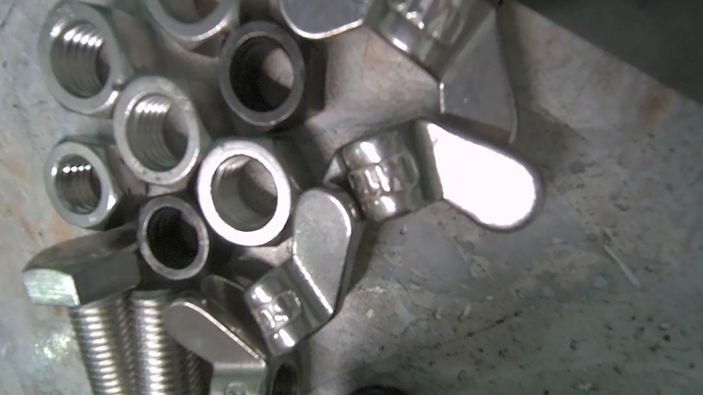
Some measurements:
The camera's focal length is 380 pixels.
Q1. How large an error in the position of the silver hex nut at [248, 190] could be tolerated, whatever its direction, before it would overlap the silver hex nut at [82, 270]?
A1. approx. 2.3 centimeters

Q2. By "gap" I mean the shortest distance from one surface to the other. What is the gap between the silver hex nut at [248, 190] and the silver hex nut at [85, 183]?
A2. approx. 2.2 centimeters

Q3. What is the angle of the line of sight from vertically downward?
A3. approx. 18 deg

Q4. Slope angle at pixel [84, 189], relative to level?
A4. approx. 16 deg

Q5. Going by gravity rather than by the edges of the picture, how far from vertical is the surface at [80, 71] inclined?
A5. approx. 72 deg

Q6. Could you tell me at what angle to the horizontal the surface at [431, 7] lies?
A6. approx. 2 deg

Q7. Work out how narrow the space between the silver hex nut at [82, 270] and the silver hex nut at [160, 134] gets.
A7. approx. 1.6 centimeters

